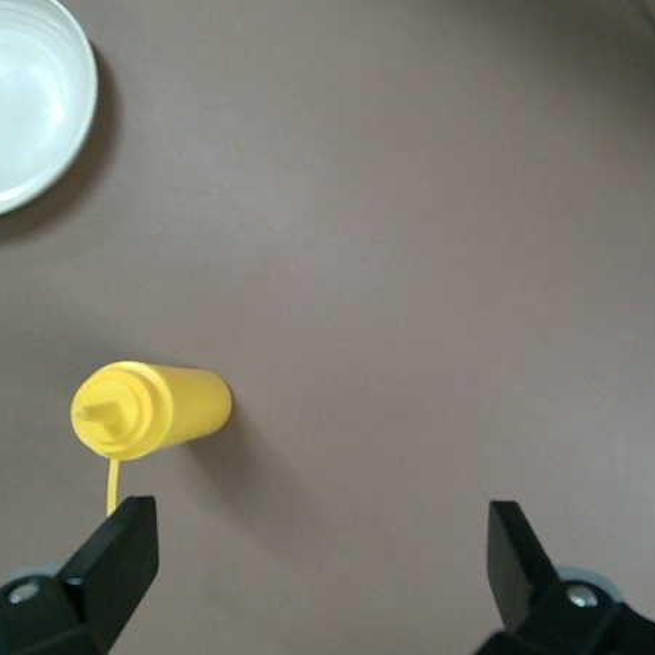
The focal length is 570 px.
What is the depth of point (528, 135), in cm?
43.4
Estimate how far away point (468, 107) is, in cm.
43.9
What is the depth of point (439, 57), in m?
0.45
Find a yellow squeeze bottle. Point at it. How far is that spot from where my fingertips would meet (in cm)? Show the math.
Where the fingertips would meet: at (327, 512), depth ~ 16.4 cm
Yellow squeeze bottle: at (135, 410), depth ~ 26.0 cm
Forward = object depth - fingertip depth = 26.0 - 16.4 = 9.6 cm
Right of the fingertips ~ -9.5 cm
Down from the fingertips ~ -1.2 cm
Straight-line distance = sqrt(forward**2 + right**2 + down**2) = sqrt(9.6**2 + (-9.5)**2 + (-1.2)**2) = 13.6 cm
